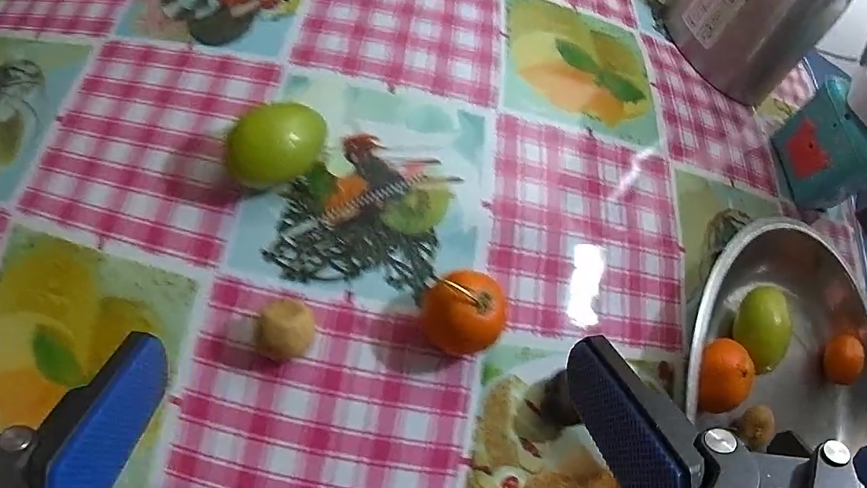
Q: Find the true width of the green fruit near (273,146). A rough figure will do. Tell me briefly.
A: 5 cm or so.
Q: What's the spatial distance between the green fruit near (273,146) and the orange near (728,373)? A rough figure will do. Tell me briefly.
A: About 25 cm apart.
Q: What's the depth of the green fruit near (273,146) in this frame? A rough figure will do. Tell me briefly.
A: About 21 cm from the camera.
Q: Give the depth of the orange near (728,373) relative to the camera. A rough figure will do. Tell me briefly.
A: About 18 cm from the camera.
